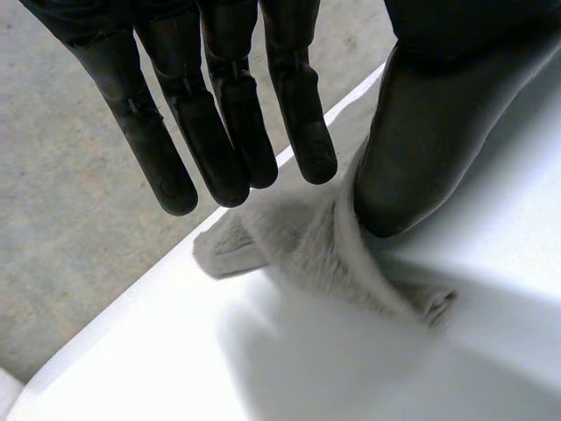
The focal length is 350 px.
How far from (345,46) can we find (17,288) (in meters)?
0.682

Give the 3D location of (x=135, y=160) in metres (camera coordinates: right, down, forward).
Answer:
(-0.226, -0.083, 0.532)

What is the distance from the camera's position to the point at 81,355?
1.389ft

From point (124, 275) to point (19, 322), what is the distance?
15.0cm

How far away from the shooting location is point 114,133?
20.40 inches

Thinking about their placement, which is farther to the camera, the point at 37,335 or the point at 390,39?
the point at 390,39

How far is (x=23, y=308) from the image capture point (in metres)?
0.487

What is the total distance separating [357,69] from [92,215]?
0.544 metres

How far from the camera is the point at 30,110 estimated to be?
0.476m

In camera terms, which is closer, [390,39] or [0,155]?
[0,155]

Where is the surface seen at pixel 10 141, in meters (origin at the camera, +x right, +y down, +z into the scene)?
(-0.373, -0.099, 0.470)

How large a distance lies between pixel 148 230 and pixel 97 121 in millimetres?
179

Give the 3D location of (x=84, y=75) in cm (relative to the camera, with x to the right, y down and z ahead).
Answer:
(-28.7, -20.1, 49.8)

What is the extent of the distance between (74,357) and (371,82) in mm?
642

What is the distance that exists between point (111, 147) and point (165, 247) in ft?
0.570

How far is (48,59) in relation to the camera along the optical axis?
1.579ft

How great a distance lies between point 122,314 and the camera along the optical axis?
44.7cm

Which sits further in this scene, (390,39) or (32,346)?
(390,39)

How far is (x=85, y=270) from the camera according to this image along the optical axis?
51.5 cm

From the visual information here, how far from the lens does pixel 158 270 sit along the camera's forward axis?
49.2 cm

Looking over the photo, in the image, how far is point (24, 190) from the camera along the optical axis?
1.575 ft
